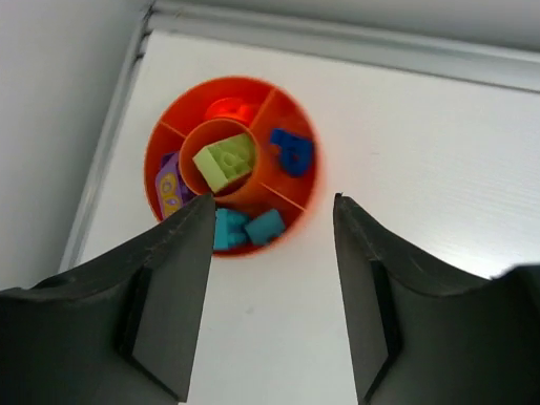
[request] In which direction and by how much should the end effector translate sideways to align with the bowl at x=306, y=195, in meters?
[reply] right by 0.020
[request] Should the jaws be shifted right to match up with the lime green brick at x=223, y=162?
[reply] no
